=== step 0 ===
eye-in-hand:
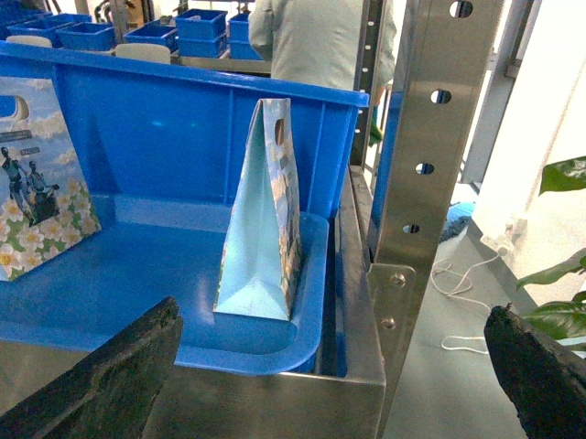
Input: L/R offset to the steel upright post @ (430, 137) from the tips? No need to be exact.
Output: right: 8 centimetres
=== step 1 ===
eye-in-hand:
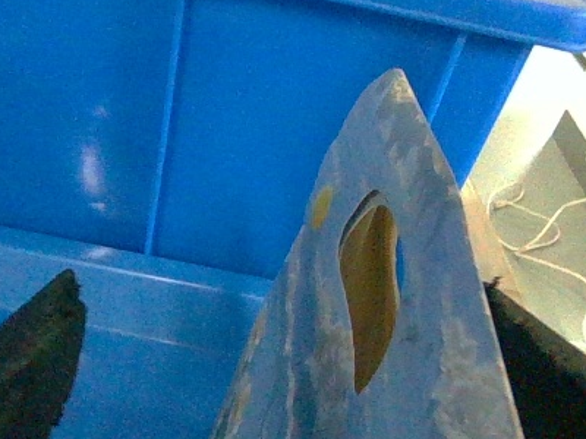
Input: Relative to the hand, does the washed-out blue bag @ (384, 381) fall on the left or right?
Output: right
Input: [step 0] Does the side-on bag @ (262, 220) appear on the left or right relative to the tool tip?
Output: left
